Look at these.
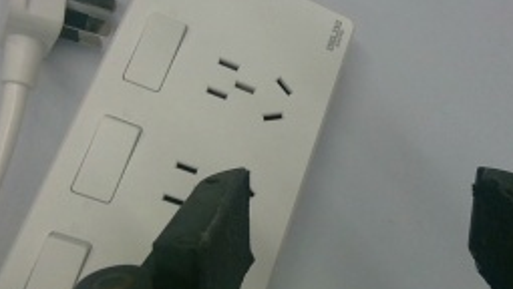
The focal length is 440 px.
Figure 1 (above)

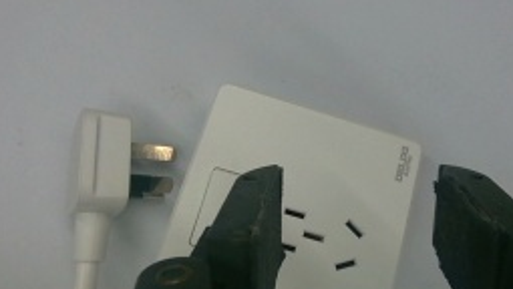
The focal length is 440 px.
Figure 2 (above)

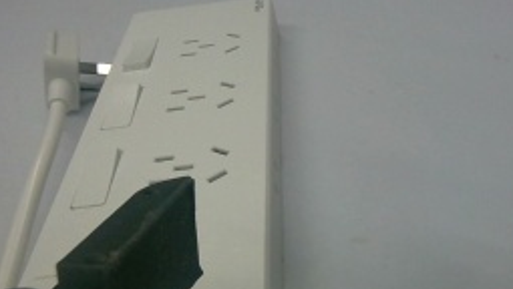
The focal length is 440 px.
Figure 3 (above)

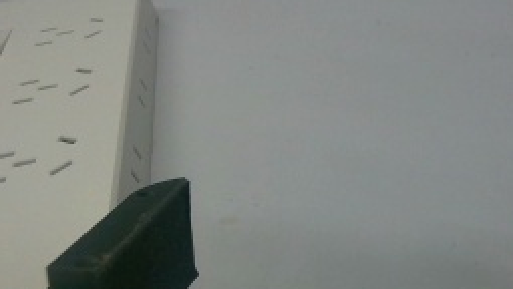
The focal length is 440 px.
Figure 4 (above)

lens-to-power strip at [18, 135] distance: 0.185 m.
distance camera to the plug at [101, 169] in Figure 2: 0.156 m.
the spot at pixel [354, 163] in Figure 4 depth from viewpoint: 0.174 m.
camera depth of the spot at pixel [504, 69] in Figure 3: 0.224 m.
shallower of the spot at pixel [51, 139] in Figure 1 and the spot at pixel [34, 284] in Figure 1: The spot at pixel [34, 284] in Figure 1.
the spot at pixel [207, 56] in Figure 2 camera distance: 0.205 m.
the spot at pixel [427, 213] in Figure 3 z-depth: 0.172 m.
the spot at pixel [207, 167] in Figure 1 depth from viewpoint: 0.166 m.
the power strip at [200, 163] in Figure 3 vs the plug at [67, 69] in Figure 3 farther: The plug.
